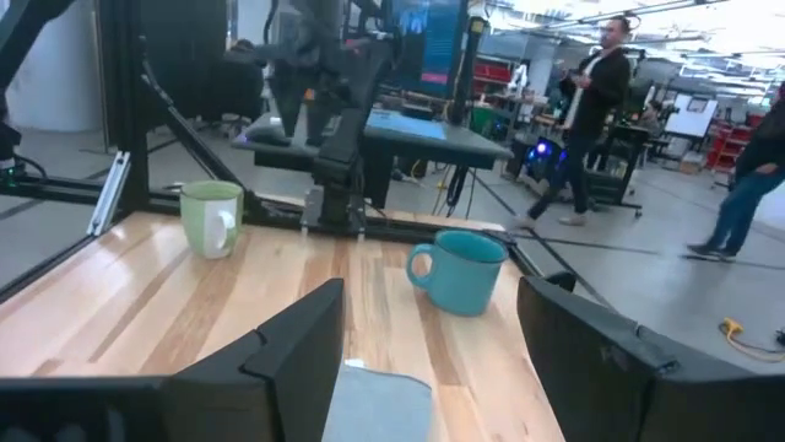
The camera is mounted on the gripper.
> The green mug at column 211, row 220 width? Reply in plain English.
Probably around 3.3 in.
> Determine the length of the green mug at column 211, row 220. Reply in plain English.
Looks like 4.7 in.
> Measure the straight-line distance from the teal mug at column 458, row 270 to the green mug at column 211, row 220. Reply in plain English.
Roughly 14.2 in.
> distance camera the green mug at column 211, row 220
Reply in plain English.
Maybe 22.6 in.
